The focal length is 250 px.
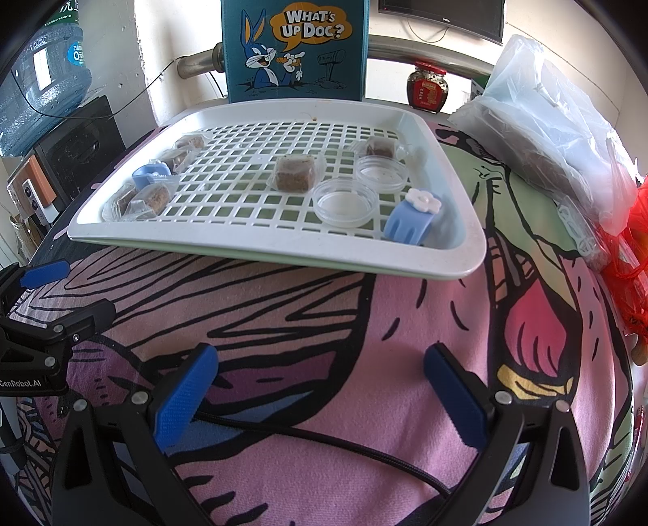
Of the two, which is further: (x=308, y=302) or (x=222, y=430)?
(x=308, y=302)

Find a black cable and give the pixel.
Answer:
(324, 439)

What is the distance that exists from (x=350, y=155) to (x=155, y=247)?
0.176m

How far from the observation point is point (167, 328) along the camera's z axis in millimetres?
120

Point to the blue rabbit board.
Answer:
(296, 49)

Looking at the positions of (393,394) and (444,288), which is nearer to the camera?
(393,394)

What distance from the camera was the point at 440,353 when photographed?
92mm

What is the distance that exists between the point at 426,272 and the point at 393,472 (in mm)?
90

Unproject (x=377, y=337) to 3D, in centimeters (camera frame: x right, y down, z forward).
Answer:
(2.8, 3.2, 11.9)

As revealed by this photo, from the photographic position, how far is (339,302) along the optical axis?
131 millimetres

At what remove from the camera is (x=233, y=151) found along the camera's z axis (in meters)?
0.220

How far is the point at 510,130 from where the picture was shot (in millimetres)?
214

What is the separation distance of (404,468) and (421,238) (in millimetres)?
114

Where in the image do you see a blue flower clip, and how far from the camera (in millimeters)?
(413,219), 123 millimeters

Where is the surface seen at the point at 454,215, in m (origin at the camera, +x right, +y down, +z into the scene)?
(0.078, -0.034, 0.128)

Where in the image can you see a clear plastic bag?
(539, 121)

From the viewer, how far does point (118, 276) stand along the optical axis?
0.142 metres

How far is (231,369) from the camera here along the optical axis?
10.9cm

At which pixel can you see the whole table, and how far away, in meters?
(405,344), 0.116 meters

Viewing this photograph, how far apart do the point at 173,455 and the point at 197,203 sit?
16.7cm

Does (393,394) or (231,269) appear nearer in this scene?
(393,394)

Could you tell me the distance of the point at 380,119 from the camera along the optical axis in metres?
0.252
